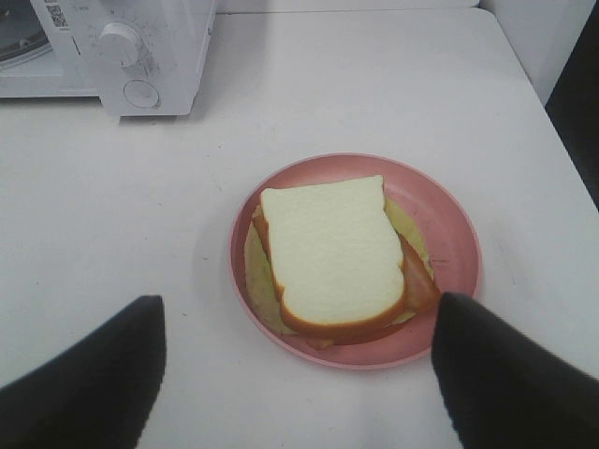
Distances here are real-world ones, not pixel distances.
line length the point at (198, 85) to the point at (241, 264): 26cm
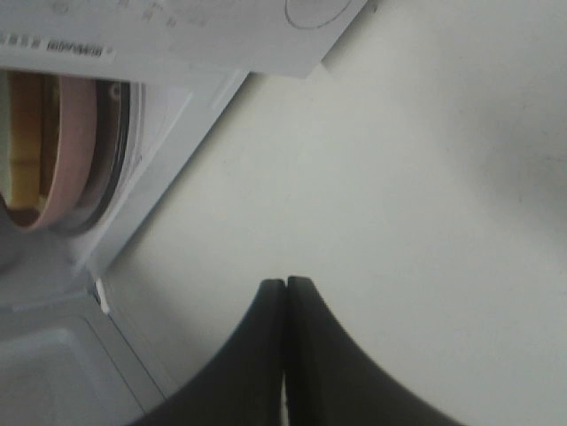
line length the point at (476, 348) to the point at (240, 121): 19cm
